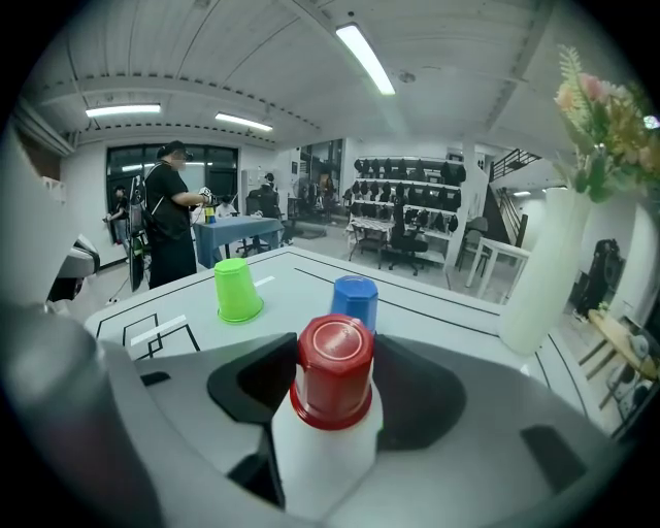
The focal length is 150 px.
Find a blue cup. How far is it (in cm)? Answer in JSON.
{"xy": [355, 301], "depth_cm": 14.4}
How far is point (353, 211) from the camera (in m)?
3.07
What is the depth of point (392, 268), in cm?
240.1
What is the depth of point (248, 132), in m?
3.25
